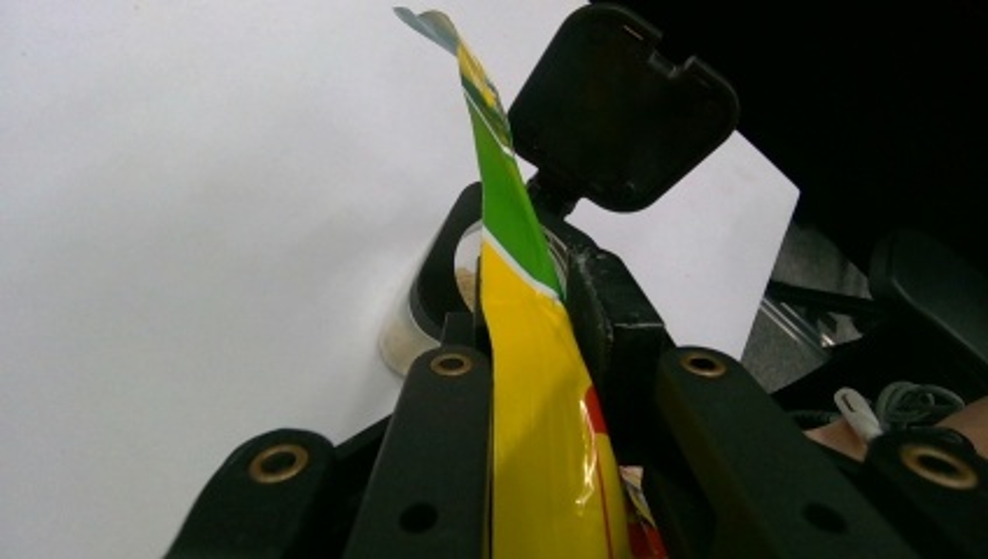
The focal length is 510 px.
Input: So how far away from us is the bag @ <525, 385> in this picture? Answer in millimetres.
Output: 82 millimetres
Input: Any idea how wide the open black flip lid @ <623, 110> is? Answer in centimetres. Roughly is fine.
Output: 7 centimetres
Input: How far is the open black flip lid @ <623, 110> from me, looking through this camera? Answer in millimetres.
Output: 191 millimetres
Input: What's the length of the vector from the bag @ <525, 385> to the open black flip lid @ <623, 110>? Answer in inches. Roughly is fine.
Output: 6 inches
